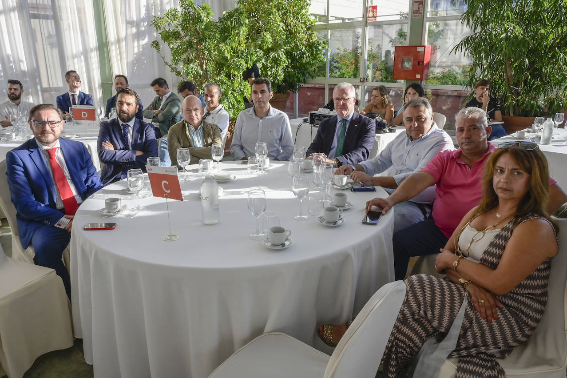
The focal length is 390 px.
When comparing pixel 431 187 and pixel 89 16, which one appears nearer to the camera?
pixel 431 187

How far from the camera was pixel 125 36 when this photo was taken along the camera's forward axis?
7498 mm

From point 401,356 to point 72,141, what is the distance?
242 cm

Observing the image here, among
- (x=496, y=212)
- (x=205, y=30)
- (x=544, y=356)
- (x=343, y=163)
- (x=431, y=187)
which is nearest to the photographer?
(x=544, y=356)

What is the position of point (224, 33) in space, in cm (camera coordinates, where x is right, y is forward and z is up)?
(-100, 659, 260)

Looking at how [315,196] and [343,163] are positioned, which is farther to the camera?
[343,163]

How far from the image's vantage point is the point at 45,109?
8.48 feet

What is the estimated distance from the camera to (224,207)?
2119 mm

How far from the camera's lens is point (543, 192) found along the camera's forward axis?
1550 mm

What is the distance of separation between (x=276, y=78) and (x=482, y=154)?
6082 mm

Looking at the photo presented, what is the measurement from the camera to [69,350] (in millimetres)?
2256

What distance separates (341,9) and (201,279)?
8805 mm

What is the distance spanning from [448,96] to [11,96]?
24.1ft

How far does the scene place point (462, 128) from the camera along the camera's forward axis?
243 centimetres

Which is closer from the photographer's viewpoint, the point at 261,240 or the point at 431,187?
the point at 261,240

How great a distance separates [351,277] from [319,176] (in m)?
0.77

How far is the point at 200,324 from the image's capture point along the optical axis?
1542 mm

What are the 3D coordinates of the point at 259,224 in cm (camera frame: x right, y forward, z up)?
(-11, 186, -17)

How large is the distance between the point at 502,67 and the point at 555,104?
904 millimetres

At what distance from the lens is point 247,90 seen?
7265mm

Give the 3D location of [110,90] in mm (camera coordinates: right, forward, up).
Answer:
(-3264, 7471, 1856)

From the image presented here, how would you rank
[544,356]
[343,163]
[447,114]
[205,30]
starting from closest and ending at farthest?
[544,356], [343,163], [205,30], [447,114]

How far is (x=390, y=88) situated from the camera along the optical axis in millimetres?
8477
